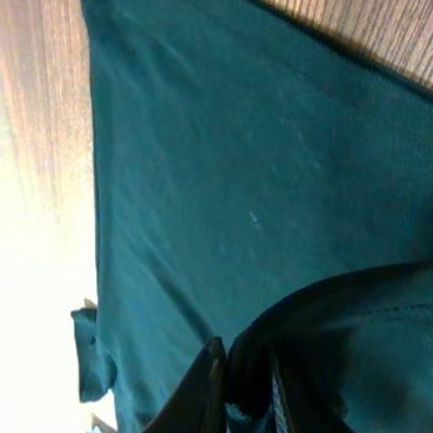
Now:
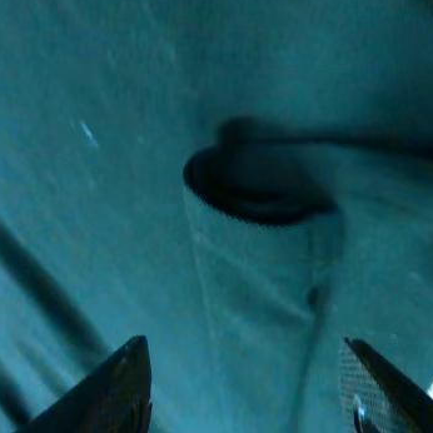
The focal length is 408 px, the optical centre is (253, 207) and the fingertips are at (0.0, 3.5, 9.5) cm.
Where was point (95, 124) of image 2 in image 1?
[260, 212]
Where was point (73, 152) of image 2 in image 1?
[241, 233]
